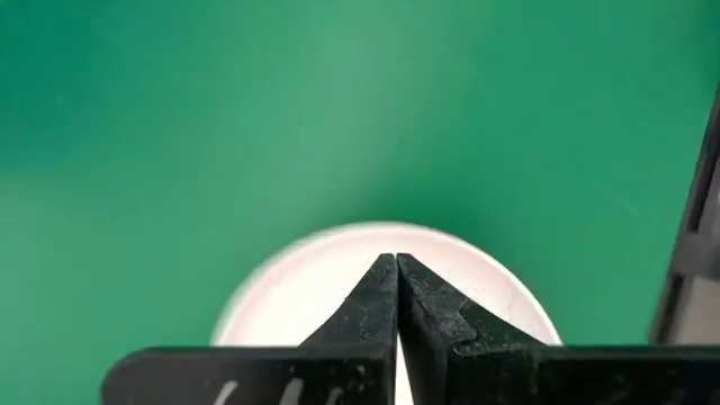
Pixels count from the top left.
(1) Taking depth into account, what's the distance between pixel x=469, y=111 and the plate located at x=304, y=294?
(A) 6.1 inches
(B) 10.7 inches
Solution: A
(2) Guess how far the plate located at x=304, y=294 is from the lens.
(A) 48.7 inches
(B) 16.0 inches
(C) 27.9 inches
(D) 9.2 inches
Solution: D
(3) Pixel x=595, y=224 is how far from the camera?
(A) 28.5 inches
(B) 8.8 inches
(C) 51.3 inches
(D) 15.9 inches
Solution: B
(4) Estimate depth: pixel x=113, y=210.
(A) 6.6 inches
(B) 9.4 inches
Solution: B
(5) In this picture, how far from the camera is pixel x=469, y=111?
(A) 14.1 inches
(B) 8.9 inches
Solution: B
